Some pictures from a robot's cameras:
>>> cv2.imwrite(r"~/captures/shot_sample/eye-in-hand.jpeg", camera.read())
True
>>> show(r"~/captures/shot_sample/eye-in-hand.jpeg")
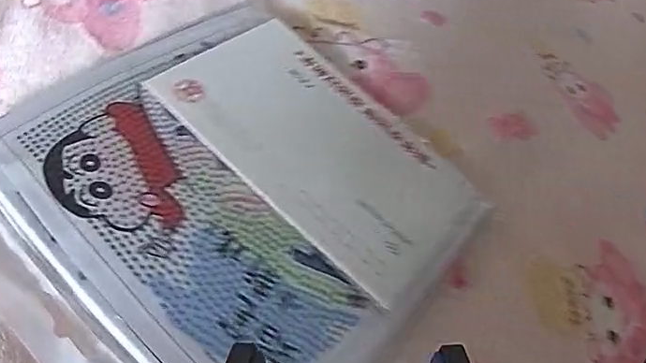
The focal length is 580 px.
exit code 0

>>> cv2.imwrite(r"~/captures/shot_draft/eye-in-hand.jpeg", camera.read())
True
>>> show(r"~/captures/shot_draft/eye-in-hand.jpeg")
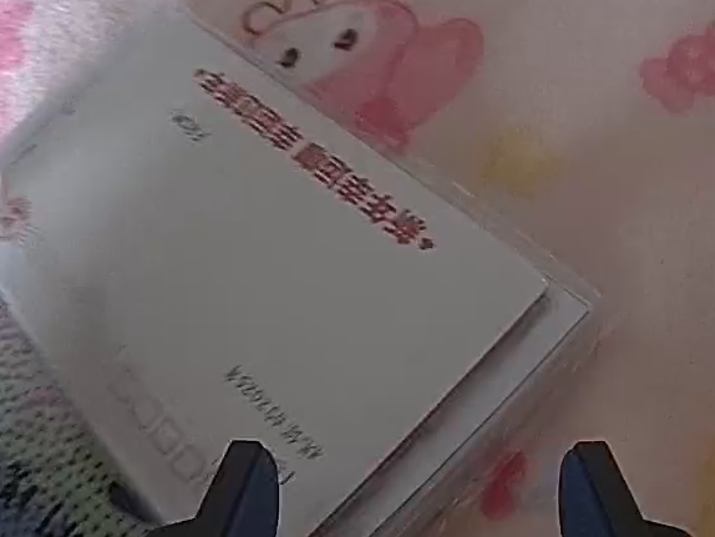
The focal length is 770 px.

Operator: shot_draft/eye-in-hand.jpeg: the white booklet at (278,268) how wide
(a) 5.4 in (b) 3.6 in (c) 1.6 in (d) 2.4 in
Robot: (b)
